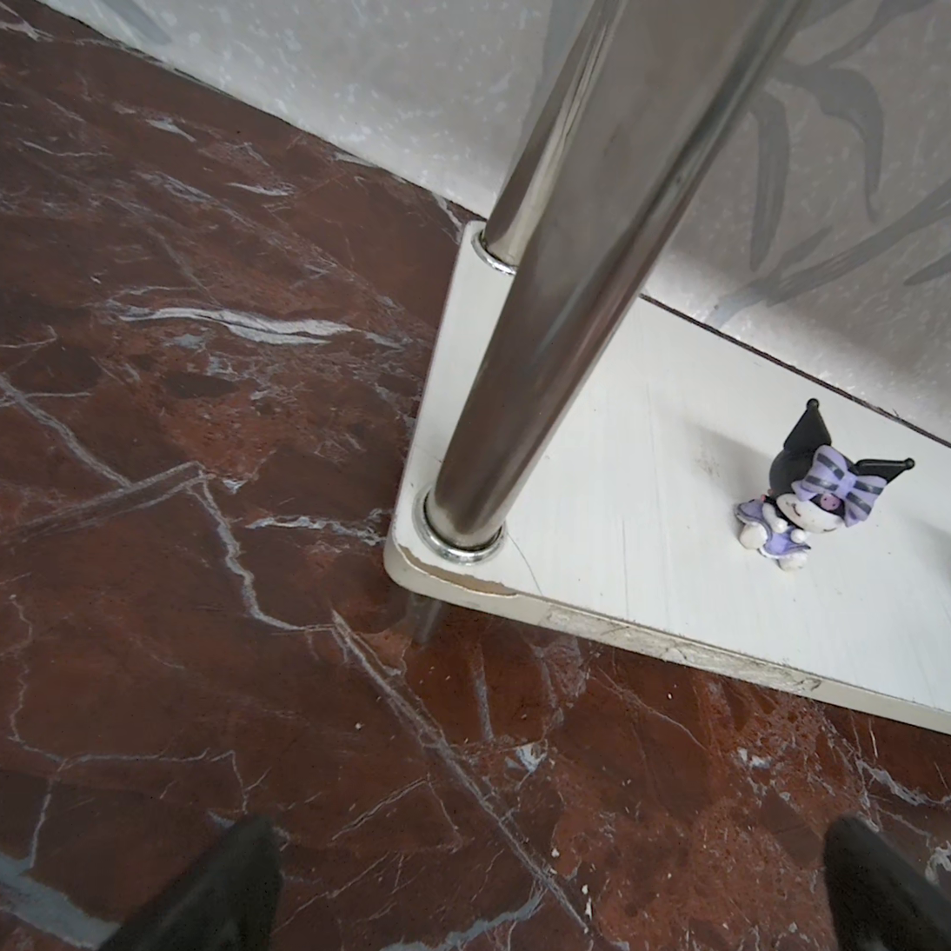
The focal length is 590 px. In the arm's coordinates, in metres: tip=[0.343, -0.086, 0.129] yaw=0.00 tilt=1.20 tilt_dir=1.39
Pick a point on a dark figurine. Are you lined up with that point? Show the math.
Dark figurine: at (824, 490)
Going straight down, the gripper lands at: (383, 948)
Error right in the picture ~ 0.116 m
Error up in the picture ~ 0.126 m
Picture right, in the arm's axes = (cos(yaw), sin(yaw)) = (cos(0.00), sin(0.00)) = (1.000, 0.000)
Picture up, in the arm's axes = (-sin(yaw), cos(yaw)) = (0.000, 1.000)
Move = error right * picture right + error up * picture up = 0.116 * (1.000, 0.000) + 0.126 * (0.000, 1.000) = (0.116, 0.126) m
Goal = tip + move = (0.343, -0.086) + (0.116, 0.126) = (0.459, 0.040) m
Length of the move = sqrt(0.116**2 + 0.126**2) = 0.171 m
Lined up (within 0.02 m)? 0.171 >= 0.02, so no
